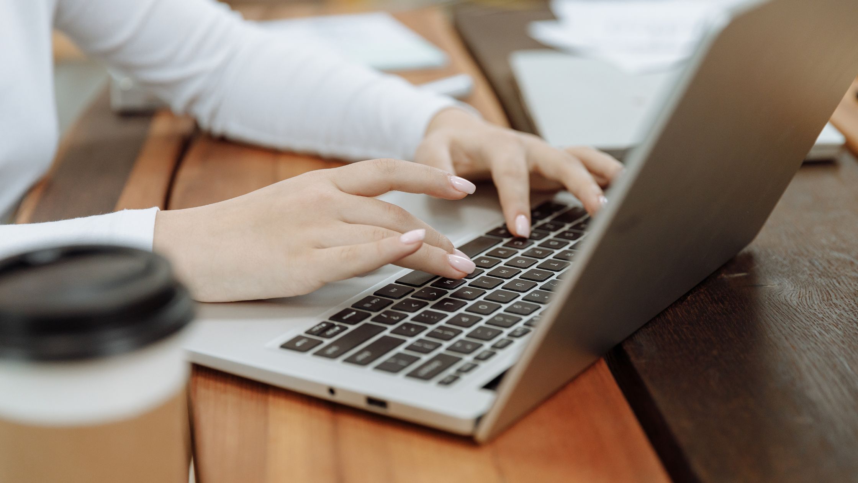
- Depth estimate for the laptop keyboard at pixel (456, 307), please.
a) 57 cm
b) 36 cm
c) 23 cm
- a
- How much distance lies between the black keyboard key at pixel (349, 340) and the spot at pixel (121, 340), point to point?
a) 16 cm
b) 4 cm
c) 8 cm
- a
- I'd like to know the distance between the spot at pixel (812, 247) and the laptop keyboard at pixel (456, 307).
a) 8 cm
b) 12 cm
c) 26 cm
d) 18 cm
- c
- If you stretched a string from the spot at pixel (439, 407) straight to the spot at pixel (116, 384), how long would it be?
a) 16 cm
b) 7 cm
c) 34 cm
- a
- How far is the black keyboard key at pixel (349, 340) from where the picture was taken?
a) 54 cm
b) 33 cm
- a
- Farther one, the spot at pixel (439, 407) or the spot at pixel (116, 384)?
a) the spot at pixel (116, 384)
b) the spot at pixel (439, 407)
- b
